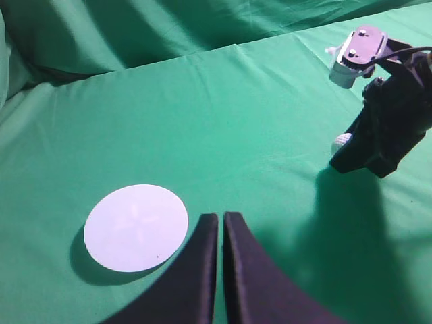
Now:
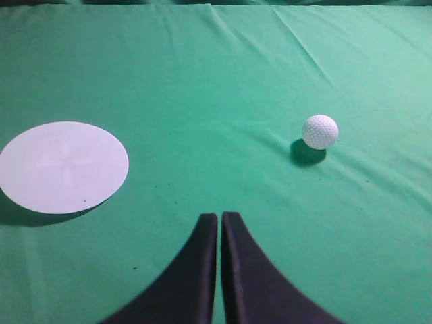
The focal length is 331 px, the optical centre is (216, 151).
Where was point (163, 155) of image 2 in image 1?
[215, 203]
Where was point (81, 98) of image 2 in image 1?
[139, 160]
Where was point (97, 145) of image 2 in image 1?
[159, 203]
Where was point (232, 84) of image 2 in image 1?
[267, 122]
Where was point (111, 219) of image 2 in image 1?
hidden
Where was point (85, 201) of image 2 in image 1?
[158, 256]
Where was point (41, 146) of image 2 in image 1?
[115, 211]
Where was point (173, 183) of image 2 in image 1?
hidden
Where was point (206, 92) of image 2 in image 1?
[244, 135]
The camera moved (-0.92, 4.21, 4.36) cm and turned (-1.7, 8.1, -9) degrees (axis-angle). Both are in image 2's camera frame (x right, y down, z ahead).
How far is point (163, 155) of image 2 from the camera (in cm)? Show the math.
Match in image 1: (215, 203)
Lens distortion: small
Without the rotation = (215, 203) rotated by (1.7, -8.1, 9) degrees = (161, 189)
Disparity in y = 189 - 155 = 34 px
Pixels from centre = 189 - 151 = 38 px
Depth = (focal length * move down - pixels from centre * move ahead) / disparity = (331 * 4.21 - 38 * 4.36) / 34 = (1393.51 - 165.68) / 34 = 1227.83 / 34 = 36.1 cm
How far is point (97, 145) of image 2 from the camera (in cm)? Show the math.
Match in image 1: (159, 203)
Lens distortion: small
Without the rotation = (159, 203) rotated by (1.7, -8.1, 9) degrees = (103, 181)
Disparity in y = 181 - 145 = 36 px
Pixels from centre = 181 - 151 = 30 px
Depth = (focal length * move down - pixels from centre * move ahead) / disparity = (331 * 4.21 - 30 * 4.36) / 36 = (1393.51 - 130.8) / 36 = 1262.71 / 36 = 35.1 cm
